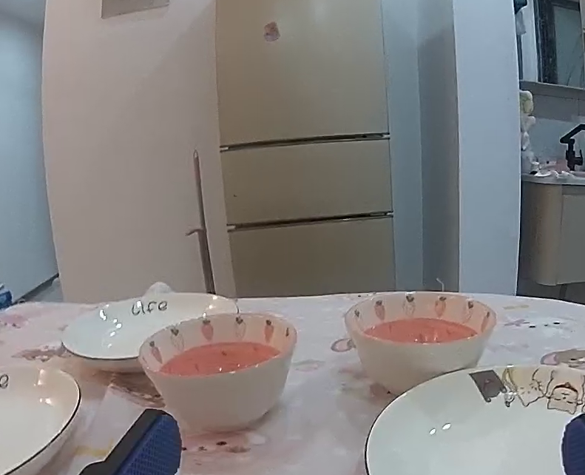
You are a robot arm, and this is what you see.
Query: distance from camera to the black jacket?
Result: I can't spot any black jacket.
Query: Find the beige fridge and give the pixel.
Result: column 304, row 100
